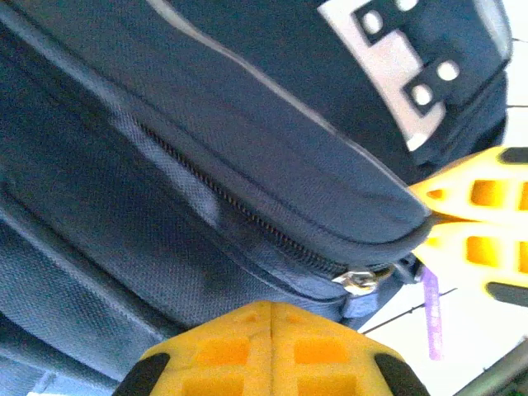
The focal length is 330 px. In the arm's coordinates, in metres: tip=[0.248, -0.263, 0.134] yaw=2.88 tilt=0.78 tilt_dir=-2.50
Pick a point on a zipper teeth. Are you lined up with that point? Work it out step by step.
Zipper teeth: at (323, 266)
Going straight down, the gripper lands at: (159, 277)
Error right in the picture ≈ 0.022 m
Error up in the picture ≈ 0.014 m
Picture right, in the arm's axes = (cos(yaw), sin(yaw)) = (cos(2.88), sin(2.88)) = (-0.966, 0.259)
Picture up, in the arm's axes = (-sin(yaw), cos(yaw)) = (-0.259, -0.966)
Move = error right × picture right + error up × picture up = 0.022 × (-0.966, 0.259) + 0.014 × (-0.259, -0.966) = (-0.025, -0.008) m
Goal = tip + move = (0.248, -0.263) + (-0.025, -0.008) = (0.223, -0.271) m
Length of the move = √((-0.025)² + (-0.008)²) = 0.026 m
Lined up (within 0.02 m)? 0.026 ≥ 0.02, so no
